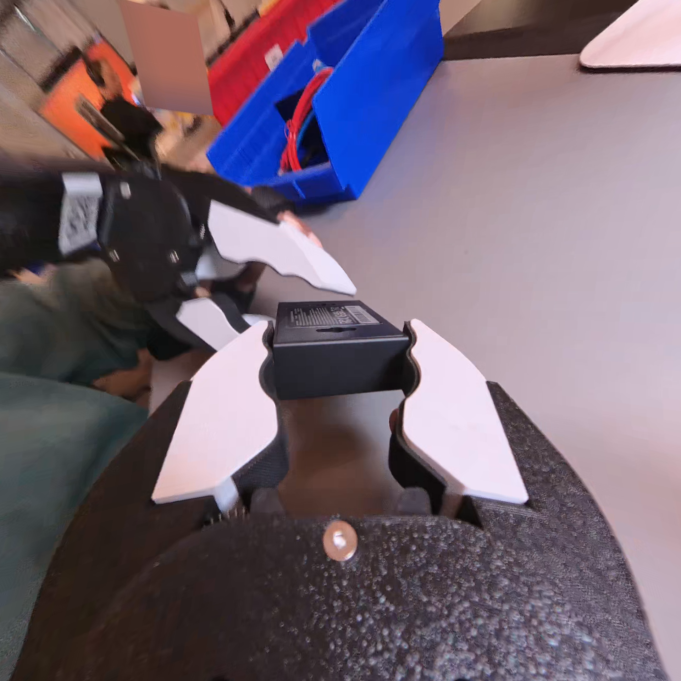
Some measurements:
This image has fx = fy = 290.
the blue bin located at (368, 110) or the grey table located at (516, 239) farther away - The blue bin
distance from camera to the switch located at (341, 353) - 110mm
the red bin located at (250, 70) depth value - 630mm
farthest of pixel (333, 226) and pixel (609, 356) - Pixel (333, 226)
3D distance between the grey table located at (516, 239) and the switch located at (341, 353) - 164mm
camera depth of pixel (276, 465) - 73mm
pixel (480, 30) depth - 366mm
